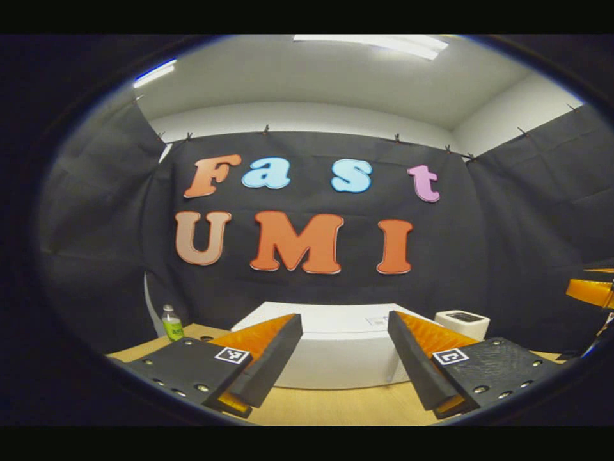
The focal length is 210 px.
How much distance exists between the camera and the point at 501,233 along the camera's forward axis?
568mm

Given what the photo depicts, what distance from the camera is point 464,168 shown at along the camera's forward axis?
2.221ft

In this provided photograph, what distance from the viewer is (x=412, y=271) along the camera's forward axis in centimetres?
65.7

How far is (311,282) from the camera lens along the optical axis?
741mm

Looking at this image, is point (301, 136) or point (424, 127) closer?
point (301, 136)

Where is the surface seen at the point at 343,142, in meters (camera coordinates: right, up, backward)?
(0.148, 0.438, -0.808)

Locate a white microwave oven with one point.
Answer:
(337, 349)

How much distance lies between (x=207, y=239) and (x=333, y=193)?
0.593 meters

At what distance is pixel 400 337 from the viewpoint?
3.63 inches

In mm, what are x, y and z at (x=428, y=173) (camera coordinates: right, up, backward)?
(492, 272, -704)

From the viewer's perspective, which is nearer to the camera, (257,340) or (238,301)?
(257,340)

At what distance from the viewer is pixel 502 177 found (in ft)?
1.973

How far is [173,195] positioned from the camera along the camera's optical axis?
911mm

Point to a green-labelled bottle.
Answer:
[171, 322]

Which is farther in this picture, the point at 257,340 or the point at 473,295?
the point at 473,295

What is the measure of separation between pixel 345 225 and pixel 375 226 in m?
0.110

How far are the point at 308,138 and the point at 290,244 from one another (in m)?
0.540

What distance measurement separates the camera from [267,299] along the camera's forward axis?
774mm

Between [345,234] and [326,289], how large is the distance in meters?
0.242
